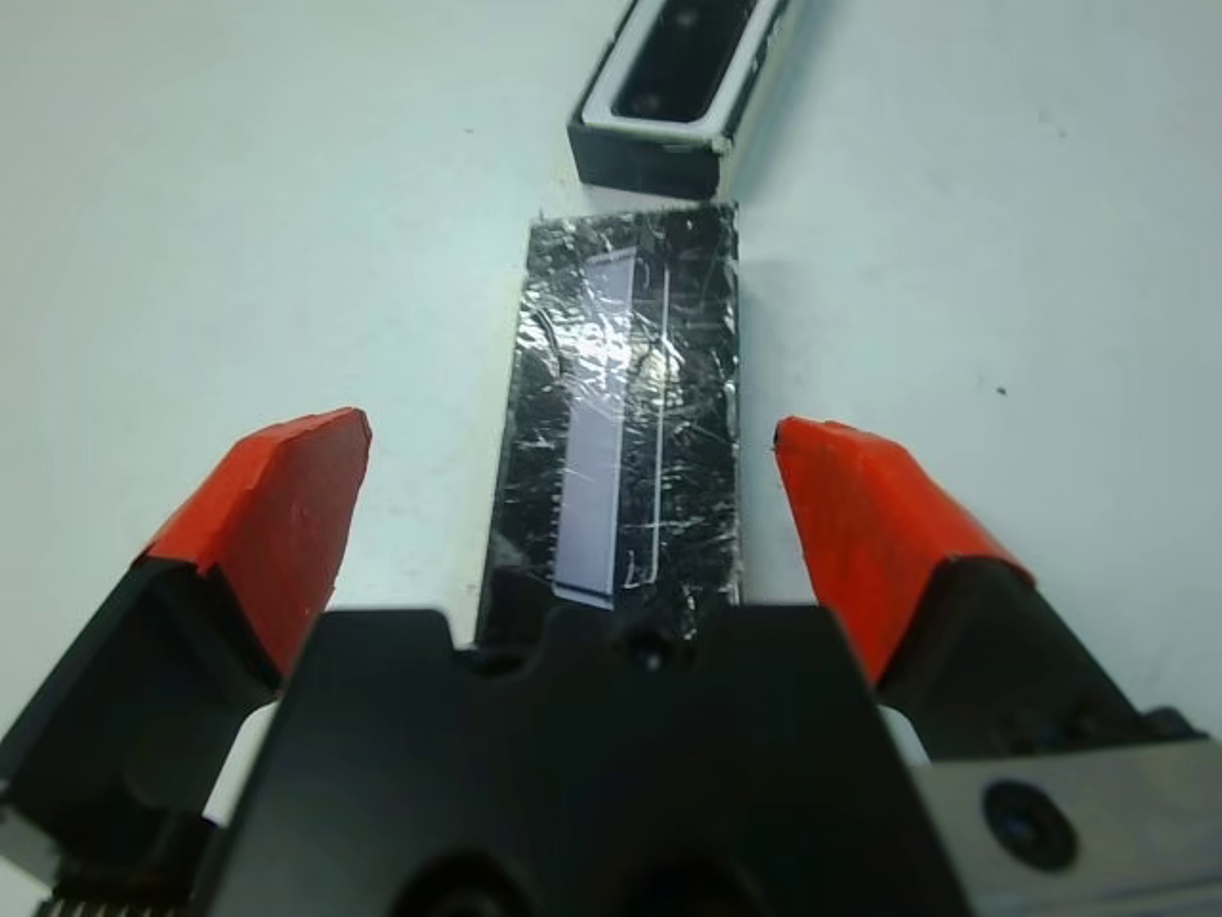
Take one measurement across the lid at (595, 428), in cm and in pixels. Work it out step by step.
Real size ≈ 5.2 cm
Edge pixels: (505, 428), (737, 428)
Size in pixels = 737 - 505 = 232 px
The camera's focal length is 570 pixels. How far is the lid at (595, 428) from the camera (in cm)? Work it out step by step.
Depth = focal length * real size / size in pixels = 570 * 5.2 / 232 = 12.8 cm
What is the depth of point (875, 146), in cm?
16.8
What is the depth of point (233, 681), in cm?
7.8
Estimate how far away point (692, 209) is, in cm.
14.2
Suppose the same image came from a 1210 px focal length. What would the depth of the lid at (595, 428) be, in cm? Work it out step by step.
Depth = focal length * real size / size in pixels = 1210 * 5.2 / 232 = 27.1 cm
